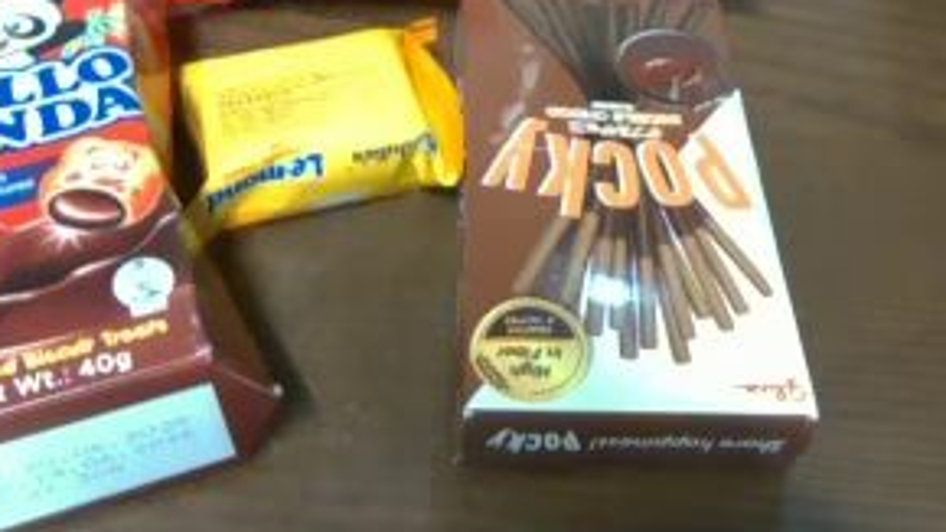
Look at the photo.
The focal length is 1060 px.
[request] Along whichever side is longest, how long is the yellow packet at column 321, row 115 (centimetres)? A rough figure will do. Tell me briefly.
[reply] Looks like 7 cm.
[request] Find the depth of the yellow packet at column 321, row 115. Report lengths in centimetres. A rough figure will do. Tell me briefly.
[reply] 26 cm or so.
